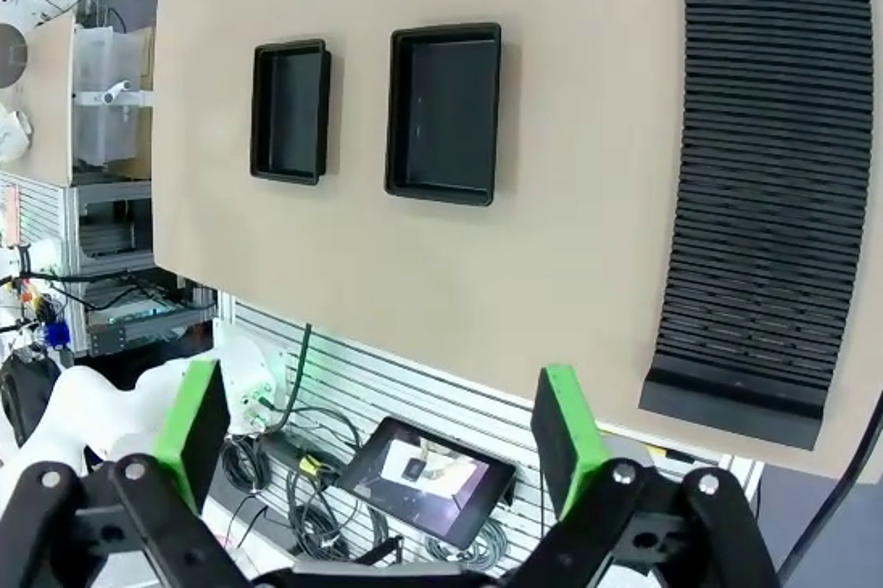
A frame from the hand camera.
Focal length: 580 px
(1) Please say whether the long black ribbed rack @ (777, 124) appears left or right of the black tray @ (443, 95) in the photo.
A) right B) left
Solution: A)
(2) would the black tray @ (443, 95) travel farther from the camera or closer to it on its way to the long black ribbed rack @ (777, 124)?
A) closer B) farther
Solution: A)
